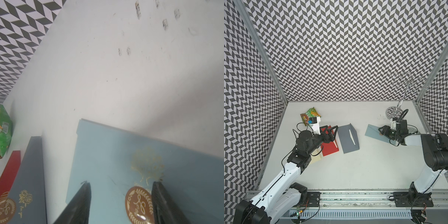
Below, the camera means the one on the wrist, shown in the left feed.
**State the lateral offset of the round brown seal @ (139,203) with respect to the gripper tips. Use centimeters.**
Right: 1.8 cm.

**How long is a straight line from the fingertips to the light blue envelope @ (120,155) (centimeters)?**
2.9 cm.

